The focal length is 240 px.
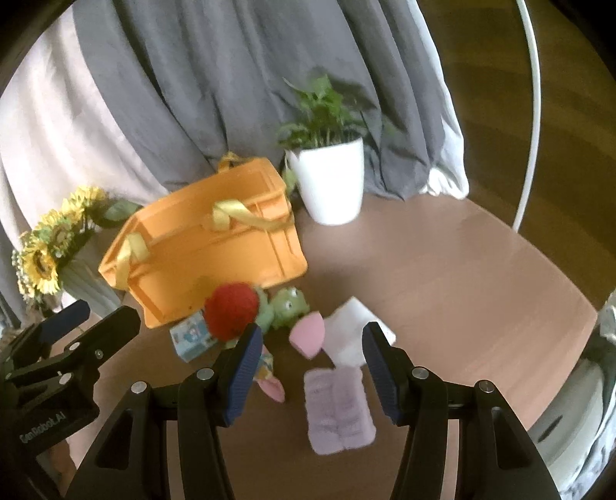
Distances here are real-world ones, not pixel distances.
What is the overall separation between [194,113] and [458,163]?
554 millimetres

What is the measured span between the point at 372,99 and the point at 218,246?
15.60 inches

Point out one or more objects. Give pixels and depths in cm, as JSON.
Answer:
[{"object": "pink sponge", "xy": [308, 333], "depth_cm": 24.9}, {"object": "potted plant", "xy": [327, 181], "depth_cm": 37.3}, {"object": "white cloth", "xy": [352, 329], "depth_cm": 26.7}, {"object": "lilac towel", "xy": [339, 408], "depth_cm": 17.1}, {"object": "round table", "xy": [481, 269], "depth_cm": 29.6}]

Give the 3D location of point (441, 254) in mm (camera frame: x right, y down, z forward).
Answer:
(206, -16, 336)

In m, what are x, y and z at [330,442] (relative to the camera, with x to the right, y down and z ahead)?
(0.016, 0.148, 0.156)

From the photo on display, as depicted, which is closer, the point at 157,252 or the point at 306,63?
the point at 157,252

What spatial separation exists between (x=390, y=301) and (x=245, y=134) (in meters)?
0.394

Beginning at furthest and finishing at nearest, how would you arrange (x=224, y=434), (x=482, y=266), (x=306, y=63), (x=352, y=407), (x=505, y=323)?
(x=306, y=63) > (x=482, y=266) > (x=505, y=323) > (x=224, y=434) > (x=352, y=407)

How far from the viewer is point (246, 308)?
271 mm

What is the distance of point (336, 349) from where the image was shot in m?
0.253

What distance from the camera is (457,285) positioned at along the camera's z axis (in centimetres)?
28.7

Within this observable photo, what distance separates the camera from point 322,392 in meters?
0.191

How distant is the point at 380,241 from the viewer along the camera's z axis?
387 mm

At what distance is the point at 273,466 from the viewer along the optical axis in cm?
16.8

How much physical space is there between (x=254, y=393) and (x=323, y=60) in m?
0.536

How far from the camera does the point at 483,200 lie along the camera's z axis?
0.395m

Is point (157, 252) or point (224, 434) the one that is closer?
point (224, 434)

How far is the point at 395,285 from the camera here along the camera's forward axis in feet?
1.025
